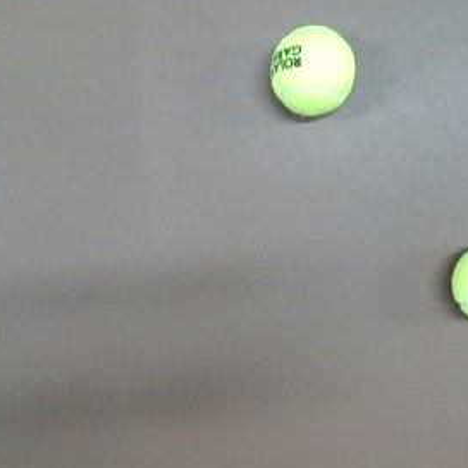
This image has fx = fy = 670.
To grasp the ball at x=314, y=59, what opening width is needed?
approx. 66 mm

